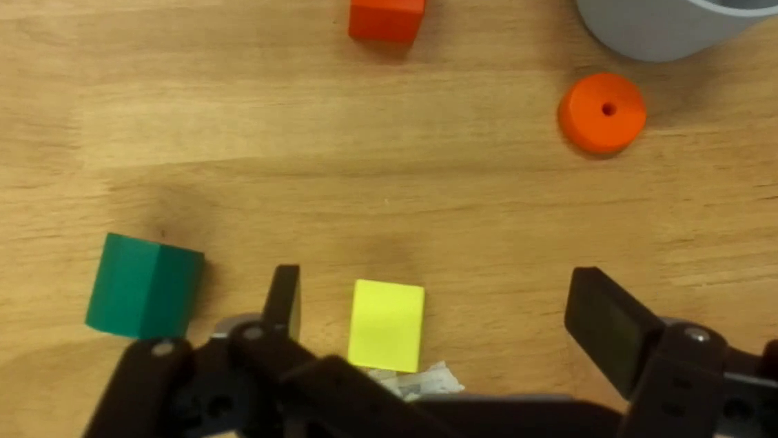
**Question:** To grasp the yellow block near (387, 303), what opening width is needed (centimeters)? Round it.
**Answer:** ~3 cm

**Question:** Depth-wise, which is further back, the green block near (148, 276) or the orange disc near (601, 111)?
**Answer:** the orange disc

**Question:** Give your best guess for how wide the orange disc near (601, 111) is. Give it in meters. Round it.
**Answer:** ~0.04 m

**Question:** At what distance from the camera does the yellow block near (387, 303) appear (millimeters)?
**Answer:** ~201 mm

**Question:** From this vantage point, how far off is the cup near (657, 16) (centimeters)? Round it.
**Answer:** ~21 cm

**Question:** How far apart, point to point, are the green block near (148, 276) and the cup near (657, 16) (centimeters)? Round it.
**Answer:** ~23 cm

